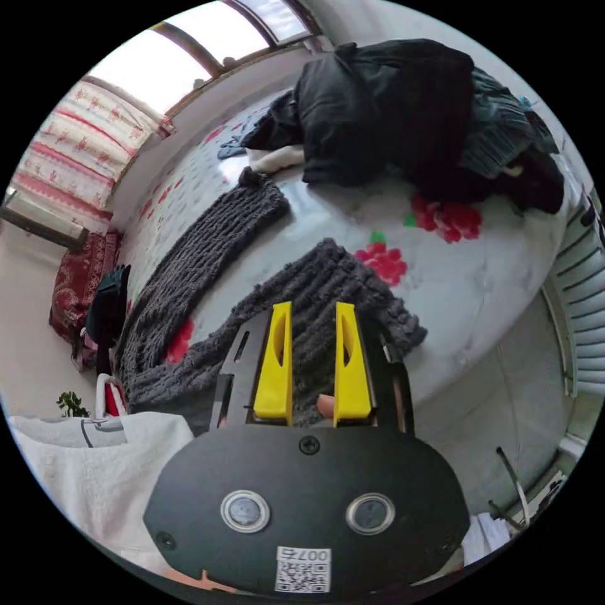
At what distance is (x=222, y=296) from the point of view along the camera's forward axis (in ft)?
1.149

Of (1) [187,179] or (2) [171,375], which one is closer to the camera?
(2) [171,375]

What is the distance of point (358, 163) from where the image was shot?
0.697 ft

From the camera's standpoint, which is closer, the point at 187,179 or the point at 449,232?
the point at 449,232

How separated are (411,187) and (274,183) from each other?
1.039 feet

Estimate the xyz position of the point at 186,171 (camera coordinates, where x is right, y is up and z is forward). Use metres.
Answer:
(-0.720, 0.846, 0.740)

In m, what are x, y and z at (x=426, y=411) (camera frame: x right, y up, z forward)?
(0.167, -0.138, 0.185)

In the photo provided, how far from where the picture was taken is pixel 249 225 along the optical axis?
0.338 meters

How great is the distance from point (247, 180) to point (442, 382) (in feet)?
1.844

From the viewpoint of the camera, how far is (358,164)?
0.214 meters

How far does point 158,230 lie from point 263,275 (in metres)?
0.813

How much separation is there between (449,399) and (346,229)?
30.8 centimetres

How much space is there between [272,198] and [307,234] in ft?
0.412

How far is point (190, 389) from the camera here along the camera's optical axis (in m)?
0.286

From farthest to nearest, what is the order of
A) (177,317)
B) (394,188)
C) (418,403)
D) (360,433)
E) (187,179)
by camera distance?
1. (187,179)
2. (177,317)
3. (394,188)
4. (418,403)
5. (360,433)

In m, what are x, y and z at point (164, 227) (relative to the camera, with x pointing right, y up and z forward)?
(-0.652, 0.384, 0.622)

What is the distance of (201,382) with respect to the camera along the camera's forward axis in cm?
27.4

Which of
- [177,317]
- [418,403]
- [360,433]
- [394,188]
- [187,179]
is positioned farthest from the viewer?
[187,179]

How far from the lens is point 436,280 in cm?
21.4

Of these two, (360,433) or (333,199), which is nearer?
(360,433)

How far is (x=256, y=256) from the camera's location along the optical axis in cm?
33.9

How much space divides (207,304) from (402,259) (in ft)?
1.292

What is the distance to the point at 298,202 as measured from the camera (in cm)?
33.3
